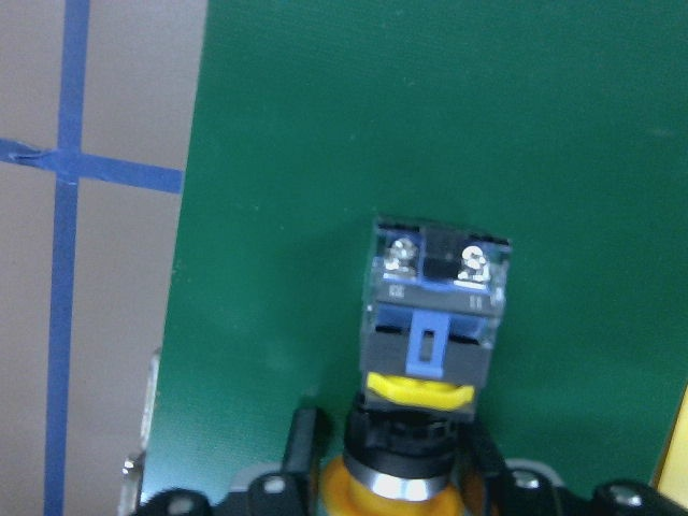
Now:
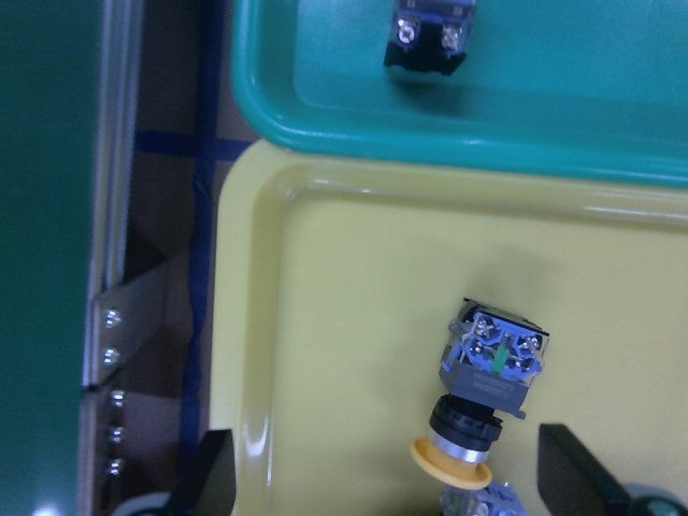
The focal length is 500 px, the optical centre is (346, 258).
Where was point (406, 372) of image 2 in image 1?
out of view
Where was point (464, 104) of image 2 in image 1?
out of view
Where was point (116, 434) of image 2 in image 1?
out of view
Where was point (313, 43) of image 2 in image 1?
out of view
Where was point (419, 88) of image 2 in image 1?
out of view
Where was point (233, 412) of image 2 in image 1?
out of view
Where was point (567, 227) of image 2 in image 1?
out of view
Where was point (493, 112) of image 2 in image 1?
out of view
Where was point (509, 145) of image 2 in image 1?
out of view
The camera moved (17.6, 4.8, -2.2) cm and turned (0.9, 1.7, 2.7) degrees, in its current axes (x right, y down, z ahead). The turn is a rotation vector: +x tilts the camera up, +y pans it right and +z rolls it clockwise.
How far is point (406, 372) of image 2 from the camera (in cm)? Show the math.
Match in image 1: out of view, so can't triangulate
Depth ≈ 24.5 cm
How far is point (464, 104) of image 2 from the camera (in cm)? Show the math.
Match in image 1: out of view, so can't triangulate
Depth ≈ 21.7 cm
